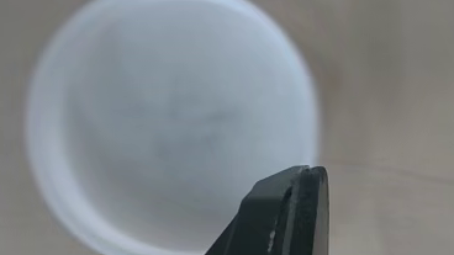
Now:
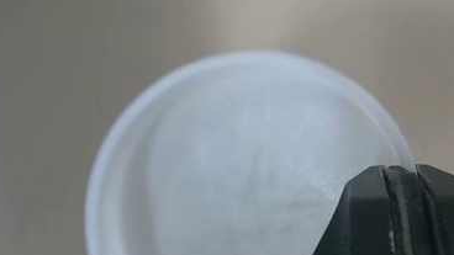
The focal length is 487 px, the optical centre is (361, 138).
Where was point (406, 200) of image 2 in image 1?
on the gripper
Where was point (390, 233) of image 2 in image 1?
on the gripper
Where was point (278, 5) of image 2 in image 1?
out of view
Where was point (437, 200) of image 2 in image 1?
on the gripper
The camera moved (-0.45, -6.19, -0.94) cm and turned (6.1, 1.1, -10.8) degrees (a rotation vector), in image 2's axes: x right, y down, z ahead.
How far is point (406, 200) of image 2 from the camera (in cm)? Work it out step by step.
Same point in image 1: it moves with the camera, so can't triangulate
Estimated depth ≈ 7.5 cm
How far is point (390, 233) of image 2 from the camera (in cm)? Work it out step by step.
Same point in image 1: it moves with the camera, so can't triangulate
Estimated depth ≈ 6.7 cm
